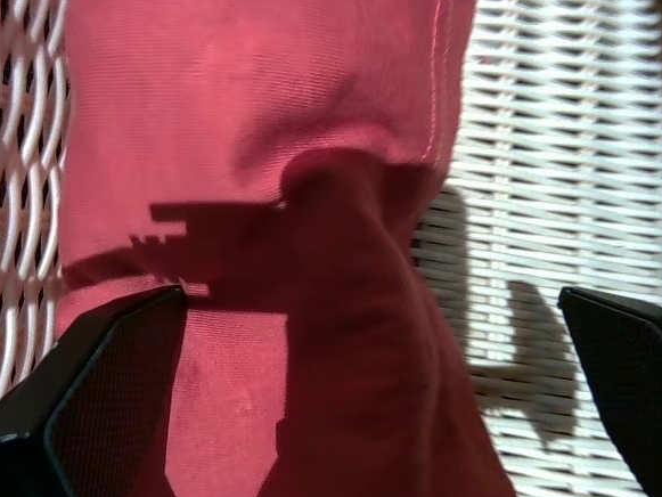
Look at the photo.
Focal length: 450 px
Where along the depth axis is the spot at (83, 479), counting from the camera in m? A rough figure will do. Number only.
0.07
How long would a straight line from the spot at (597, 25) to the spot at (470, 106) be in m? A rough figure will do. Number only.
0.05
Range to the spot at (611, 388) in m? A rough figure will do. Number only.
0.09
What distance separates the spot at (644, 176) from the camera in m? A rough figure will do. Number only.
0.14
